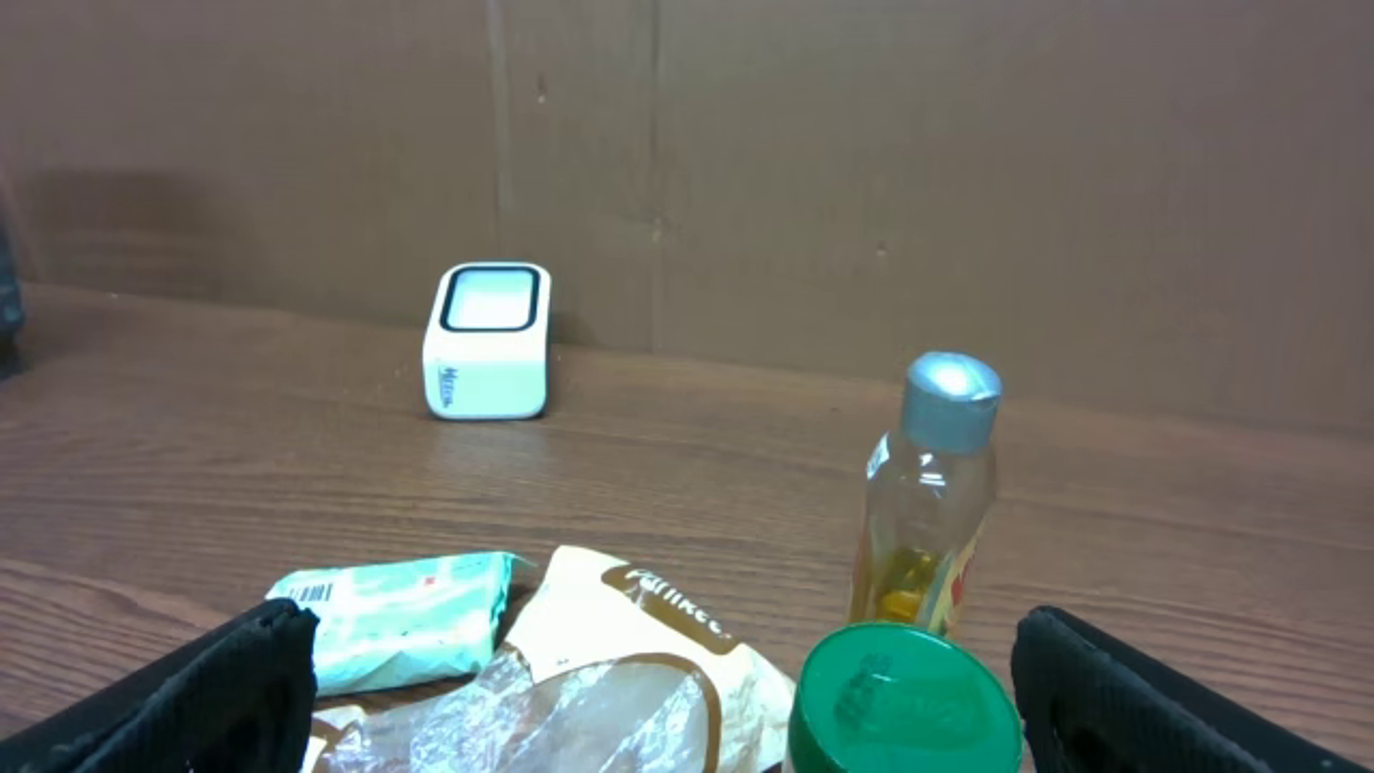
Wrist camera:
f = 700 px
Question: Which side edge of the image is the white barcode scanner at pixel column 484, row 357 not nearer to than the green-lidded jar at pixel column 904, row 707, right or left?
Answer: right

Question: Is the teal packet at pixel column 408, row 613's pixel column index in the image lower than the green-lidded jar at pixel column 904, row 707's?
Answer: yes

Question: In a depth map coloured red for near and blue for far, would the teal packet at pixel column 408, row 613 be bluer than the green-lidded jar at pixel column 904, row 707?
Answer: yes

Question: After a left-right mirror of this image, would the teal packet at pixel column 408, row 613 sit in the left or right half?
Answer: right

Question: If a flash went off at the camera, which object would its light reach first, the green-lidded jar at pixel column 904, row 707 or the white barcode scanner at pixel column 484, row 357?
Answer: the green-lidded jar

